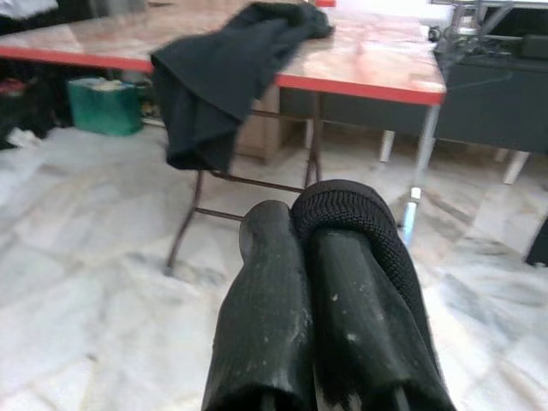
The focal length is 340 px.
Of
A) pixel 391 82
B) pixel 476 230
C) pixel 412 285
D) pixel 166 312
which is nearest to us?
pixel 412 285

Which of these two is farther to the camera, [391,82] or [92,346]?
[92,346]

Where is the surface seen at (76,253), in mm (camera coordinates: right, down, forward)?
(-684, 161, 1181)

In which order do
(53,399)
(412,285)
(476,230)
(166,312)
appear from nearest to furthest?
1. (412,285)
2. (53,399)
3. (166,312)
4. (476,230)

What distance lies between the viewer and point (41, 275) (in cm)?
110.1

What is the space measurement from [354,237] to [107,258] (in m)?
1.25

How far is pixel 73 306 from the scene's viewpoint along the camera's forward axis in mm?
1003

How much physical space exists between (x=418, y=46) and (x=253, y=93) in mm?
439

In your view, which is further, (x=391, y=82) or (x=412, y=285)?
(x=391, y=82)

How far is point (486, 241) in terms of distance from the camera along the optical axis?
4.336ft

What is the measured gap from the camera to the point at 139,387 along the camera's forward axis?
823 millimetres

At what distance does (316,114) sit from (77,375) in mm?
901

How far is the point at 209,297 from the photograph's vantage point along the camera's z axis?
1.03m

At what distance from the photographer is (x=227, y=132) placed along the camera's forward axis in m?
0.55

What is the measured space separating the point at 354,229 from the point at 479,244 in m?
1.45

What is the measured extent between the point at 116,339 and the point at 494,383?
0.98m

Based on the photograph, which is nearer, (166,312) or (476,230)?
(166,312)

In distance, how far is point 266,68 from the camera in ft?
1.73

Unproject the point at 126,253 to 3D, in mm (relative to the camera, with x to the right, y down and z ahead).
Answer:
(-511, 161, 1184)

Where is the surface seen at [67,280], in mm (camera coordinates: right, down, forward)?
(-658, 232, 1084)

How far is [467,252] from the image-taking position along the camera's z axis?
4.148 feet

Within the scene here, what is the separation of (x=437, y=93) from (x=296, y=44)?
259mm

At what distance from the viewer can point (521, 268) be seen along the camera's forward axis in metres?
1.20
